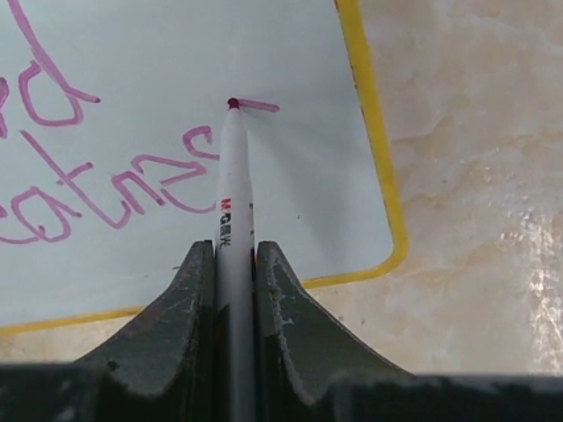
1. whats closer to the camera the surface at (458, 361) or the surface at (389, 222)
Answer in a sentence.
In the depth comparison of the surface at (458, 361) and the surface at (389, 222), the closer one is the surface at (389, 222).
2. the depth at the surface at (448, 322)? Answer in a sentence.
From the viewpoint of this photo, the surface at (448, 322) is 26.0 cm away.
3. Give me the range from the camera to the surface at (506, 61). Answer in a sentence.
The distance from the camera to the surface at (506, 61) is 25.4 cm.
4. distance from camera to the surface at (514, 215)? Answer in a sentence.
In camera coordinates, the surface at (514, 215) has a depth of 25.3 cm.
